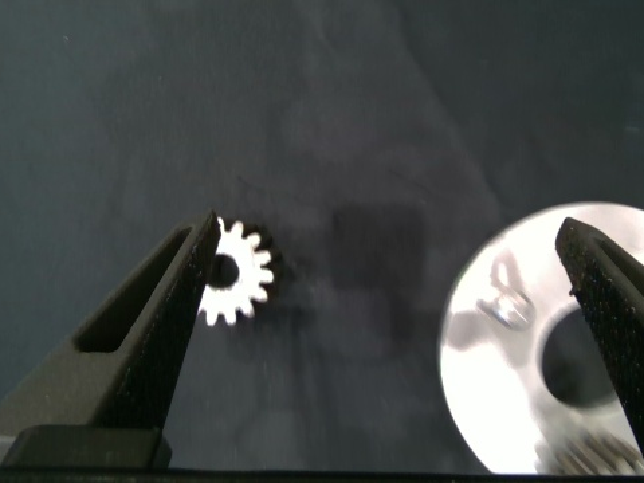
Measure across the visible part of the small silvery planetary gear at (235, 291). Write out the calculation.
Real size ≈ 3.8 cm
Edges: (229, 324), (248, 234)
Size in the image = √((248 − 229)² + (324 − 234)²) = 92 px
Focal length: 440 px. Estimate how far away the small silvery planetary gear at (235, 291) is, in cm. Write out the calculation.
Distance = focal length × real size / size in the image = 440 × 3.8 / 92 = 18.2 cm
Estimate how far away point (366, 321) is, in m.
0.199
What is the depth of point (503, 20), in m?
0.197
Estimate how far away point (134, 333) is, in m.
0.080
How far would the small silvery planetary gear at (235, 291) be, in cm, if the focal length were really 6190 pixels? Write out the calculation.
Distance = focal length × real size / size in the image = 6190 × 3.8 / 92 = 255.7 cm
